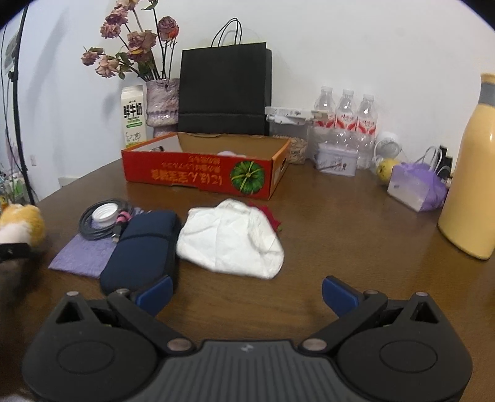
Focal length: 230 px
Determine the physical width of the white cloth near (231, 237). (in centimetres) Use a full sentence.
The estimated width of the white cloth near (231, 237) is 7.9 centimetres.
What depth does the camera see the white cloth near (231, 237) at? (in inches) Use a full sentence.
From the viewpoint of this photo, the white cloth near (231, 237) is 9.4 inches away.
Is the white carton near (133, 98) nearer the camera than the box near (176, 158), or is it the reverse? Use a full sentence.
Of the white carton near (133, 98) and the box near (176, 158), the shallower in depth is the box.
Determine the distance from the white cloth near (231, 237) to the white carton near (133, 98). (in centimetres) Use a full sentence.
A straight line from the white cloth near (231, 237) to the white carton near (133, 98) would be 59.4 centimetres long.
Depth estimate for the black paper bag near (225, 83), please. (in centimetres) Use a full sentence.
The camera sees the black paper bag near (225, 83) at a depth of 52.0 centimetres.
